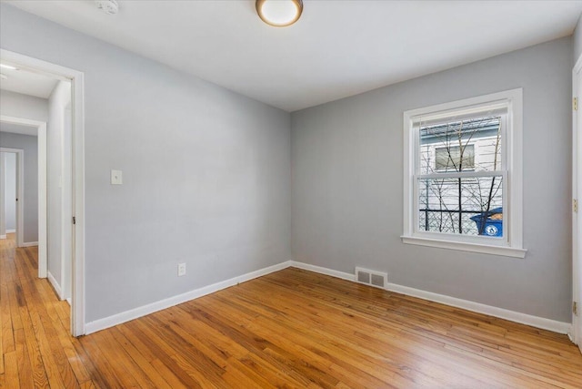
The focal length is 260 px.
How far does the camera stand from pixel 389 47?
92.6 inches

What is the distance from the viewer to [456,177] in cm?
278

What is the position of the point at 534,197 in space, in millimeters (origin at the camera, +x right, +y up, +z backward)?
(2134, -24, -2303)

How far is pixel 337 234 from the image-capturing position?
3.68 metres

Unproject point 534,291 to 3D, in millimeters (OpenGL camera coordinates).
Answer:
(2136, -854, -2305)

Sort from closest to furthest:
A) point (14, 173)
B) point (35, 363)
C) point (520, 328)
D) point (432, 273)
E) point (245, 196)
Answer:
point (35, 363) < point (520, 328) < point (432, 273) < point (245, 196) < point (14, 173)

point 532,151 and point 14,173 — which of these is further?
point 14,173

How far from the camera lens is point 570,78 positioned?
2135 millimetres

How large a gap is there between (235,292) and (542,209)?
312 cm

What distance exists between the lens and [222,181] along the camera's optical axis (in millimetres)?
3264

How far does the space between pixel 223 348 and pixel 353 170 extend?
251 centimetres

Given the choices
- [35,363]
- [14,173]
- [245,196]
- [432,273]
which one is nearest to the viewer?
[35,363]

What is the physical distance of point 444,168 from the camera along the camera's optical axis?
114 inches

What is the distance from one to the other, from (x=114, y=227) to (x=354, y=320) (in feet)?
7.64

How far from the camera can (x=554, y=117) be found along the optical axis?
7.27 feet

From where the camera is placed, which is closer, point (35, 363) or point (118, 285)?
point (35, 363)

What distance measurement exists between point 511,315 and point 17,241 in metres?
8.48

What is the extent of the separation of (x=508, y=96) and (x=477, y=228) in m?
1.28

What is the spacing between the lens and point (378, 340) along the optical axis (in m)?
2.10

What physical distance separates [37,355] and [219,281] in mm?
1629

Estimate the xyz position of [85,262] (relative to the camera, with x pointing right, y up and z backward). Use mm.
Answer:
(-1701, -566, -2178)

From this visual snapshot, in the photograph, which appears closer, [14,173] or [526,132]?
[526,132]

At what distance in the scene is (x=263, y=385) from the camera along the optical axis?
63.1 inches
